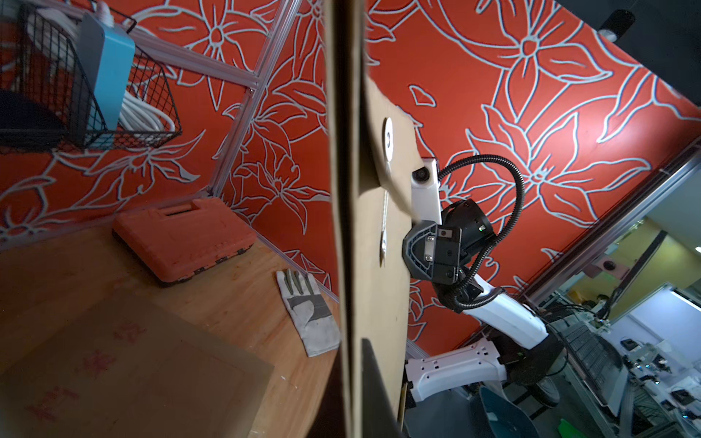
Input: Tell me the distance between the point at (579, 92) and the point at (187, 349). Give it in inches.
Output: 39.5
Input: What is the true 3D distance from the point at (624, 225) to the point at (575, 166) in inches?
Output: 7.0
Input: Could you estimate how far the point at (575, 166) is from the camera in inches?
Output: 24.7
Input: Assess if the point at (230, 364) is at a larger distance from the camera than the point at (579, 92). Reply YES or NO.
Output: NO.
Input: Compare the point at (605, 400) with the point at (187, 349): which one is closer to the camera?
Output: point at (187, 349)
